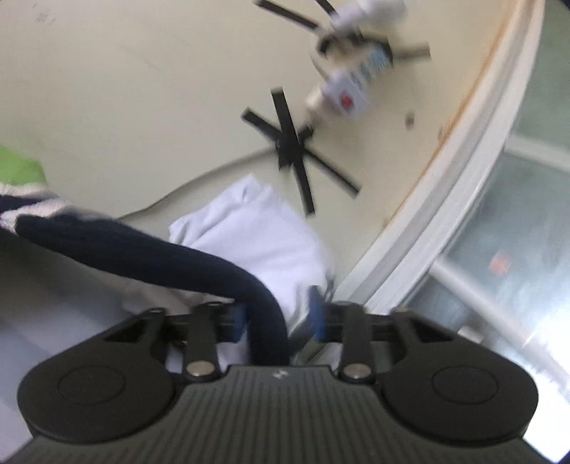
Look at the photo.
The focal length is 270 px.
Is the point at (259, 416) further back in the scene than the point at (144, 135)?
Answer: nope
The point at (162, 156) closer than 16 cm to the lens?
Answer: nope
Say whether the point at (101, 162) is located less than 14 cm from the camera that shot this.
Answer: nope
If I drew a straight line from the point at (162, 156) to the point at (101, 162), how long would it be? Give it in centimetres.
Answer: 10.4
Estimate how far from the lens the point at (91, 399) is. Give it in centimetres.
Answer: 3.9
